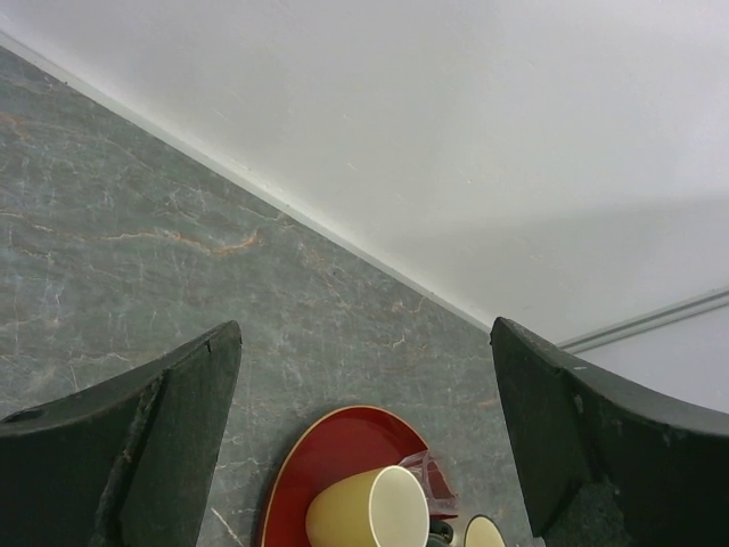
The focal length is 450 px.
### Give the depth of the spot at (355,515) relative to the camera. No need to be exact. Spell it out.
Three hundred eighty-six millimetres.

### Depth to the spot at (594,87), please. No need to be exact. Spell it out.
Five hundred thirteen millimetres.

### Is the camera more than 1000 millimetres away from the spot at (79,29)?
No.

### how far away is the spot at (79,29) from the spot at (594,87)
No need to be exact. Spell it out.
Five hundred fifty-seven millimetres.

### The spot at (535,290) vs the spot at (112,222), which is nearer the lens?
The spot at (112,222).

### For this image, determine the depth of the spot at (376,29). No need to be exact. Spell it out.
Four hundred fifty-four millimetres.

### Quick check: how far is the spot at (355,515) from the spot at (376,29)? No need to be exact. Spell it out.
Four hundred sixty-seven millimetres.

